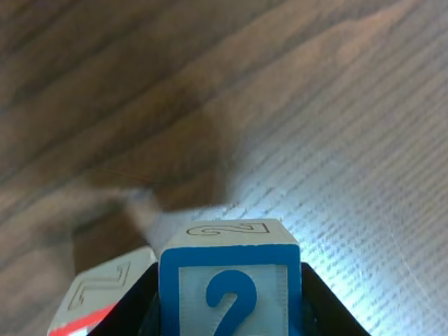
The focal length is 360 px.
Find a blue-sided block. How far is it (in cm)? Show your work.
Position in the image: (231, 296)
Edges: (160, 286), (301, 286)
Apparent size = 301 - 160 = 141 px
Actual size ≈ 3.1 cm
Distance from the camera = focal length × actual size / apparent size = 360 × 3.1 / 141 = 7.9 cm
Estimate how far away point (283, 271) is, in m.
0.079
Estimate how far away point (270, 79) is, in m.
0.122
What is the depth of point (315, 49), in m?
0.122
